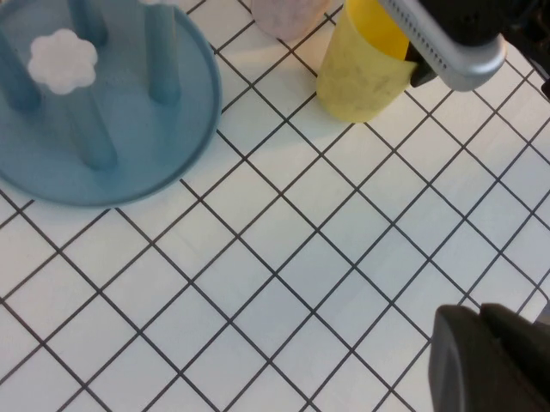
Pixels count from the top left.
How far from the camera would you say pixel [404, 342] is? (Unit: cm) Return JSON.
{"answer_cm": 40.1}
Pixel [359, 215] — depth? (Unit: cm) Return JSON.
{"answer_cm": 41.8}
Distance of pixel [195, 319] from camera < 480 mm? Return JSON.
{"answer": true}
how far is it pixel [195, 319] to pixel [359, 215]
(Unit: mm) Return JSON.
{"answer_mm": 152}
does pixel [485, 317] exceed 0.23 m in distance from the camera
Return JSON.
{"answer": false}
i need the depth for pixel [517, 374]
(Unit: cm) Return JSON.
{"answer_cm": 8.2}
